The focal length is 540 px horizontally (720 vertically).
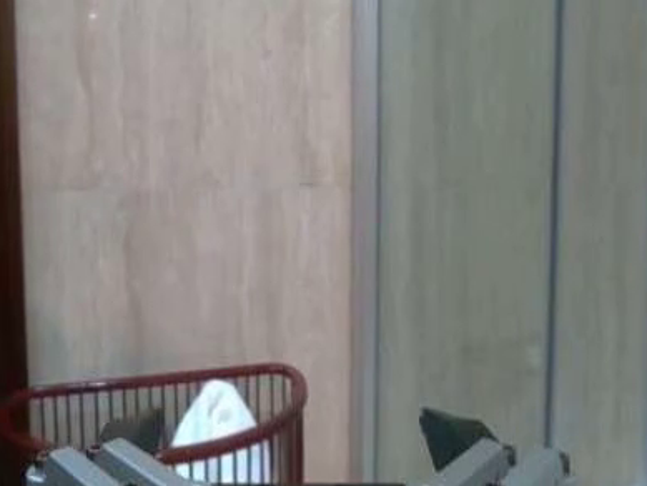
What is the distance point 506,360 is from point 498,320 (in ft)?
0.114

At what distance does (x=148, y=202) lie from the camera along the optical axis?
2.589ft

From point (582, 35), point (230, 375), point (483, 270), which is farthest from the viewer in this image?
point (230, 375)

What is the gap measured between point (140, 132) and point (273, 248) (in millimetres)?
244

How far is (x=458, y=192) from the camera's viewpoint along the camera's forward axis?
69.5 cm

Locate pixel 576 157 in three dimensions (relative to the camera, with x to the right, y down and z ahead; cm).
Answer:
(23.5, -6.0, 53.4)

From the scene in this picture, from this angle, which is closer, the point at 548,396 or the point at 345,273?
the point at 548,396

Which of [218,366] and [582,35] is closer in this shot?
[582,35]

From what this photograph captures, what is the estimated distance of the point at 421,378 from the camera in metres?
0.774

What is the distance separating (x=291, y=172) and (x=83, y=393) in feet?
1.307

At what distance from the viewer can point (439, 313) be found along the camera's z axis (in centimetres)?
73.0

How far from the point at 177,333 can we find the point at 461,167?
449mm

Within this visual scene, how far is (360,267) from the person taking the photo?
2.865ft

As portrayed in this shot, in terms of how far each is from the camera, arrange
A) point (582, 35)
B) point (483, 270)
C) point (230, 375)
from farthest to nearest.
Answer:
point (230, 375), point (483, 270), point (582, 35)

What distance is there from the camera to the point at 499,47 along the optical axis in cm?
62.2

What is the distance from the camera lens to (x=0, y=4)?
687mm

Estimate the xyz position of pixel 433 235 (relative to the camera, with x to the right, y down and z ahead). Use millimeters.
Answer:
(145, -8, 746)

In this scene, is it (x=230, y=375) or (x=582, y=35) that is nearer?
(x=582, y=35)

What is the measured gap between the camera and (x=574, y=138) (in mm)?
535

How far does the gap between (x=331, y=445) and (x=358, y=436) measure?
4.8cm

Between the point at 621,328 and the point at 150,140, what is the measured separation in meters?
0.616

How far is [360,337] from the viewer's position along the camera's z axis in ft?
2.876

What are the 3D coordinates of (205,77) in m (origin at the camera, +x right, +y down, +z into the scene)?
(-0.181, -0.189, 0.807)
